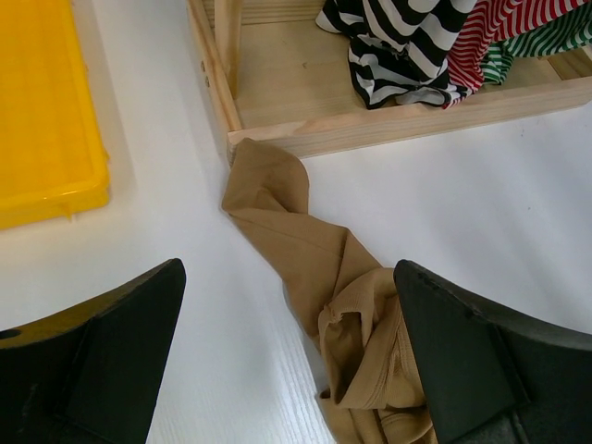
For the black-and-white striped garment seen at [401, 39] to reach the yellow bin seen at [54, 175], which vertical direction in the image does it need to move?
Down
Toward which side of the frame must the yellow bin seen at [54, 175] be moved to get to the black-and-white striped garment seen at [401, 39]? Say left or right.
Right
